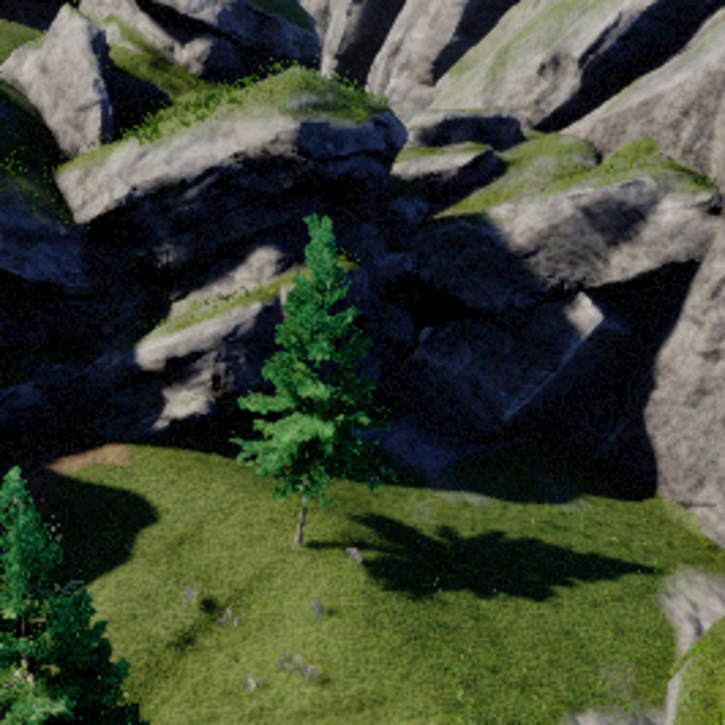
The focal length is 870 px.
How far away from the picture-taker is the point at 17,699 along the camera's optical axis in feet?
50.1

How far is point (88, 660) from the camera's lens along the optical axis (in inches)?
630

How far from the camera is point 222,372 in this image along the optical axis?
3223cm

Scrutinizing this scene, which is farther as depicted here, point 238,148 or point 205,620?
point 238,148

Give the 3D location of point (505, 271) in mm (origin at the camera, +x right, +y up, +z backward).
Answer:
(5869, 3381, -35801)

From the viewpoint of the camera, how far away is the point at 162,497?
31.4 metres

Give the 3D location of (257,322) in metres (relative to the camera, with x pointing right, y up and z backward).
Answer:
(-3.56, 1.10, -31.54)

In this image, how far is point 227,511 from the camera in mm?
30657

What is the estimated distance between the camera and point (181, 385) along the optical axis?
33.4 meters

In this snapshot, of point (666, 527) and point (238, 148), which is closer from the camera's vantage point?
point (238, 148)

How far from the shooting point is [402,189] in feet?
112

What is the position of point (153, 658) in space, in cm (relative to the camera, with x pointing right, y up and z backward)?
(-631, -913, -2595)

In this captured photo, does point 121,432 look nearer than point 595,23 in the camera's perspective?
Yes

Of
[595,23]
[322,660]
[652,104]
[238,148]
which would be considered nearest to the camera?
[322,660]

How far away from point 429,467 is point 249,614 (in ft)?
38.0

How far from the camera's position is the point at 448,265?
36.0m

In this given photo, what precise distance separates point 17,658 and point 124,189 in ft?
66.3

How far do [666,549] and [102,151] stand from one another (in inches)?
1010

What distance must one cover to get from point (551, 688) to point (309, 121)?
64.2 feet

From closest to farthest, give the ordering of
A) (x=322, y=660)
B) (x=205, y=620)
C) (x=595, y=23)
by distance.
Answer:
1. (x=322, y=660)
2. (x=205, y=620)
3. (x=595, y=23)

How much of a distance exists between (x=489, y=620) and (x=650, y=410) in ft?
47.3

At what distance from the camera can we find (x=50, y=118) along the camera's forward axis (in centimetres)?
3668

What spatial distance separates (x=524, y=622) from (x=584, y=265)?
1527cm
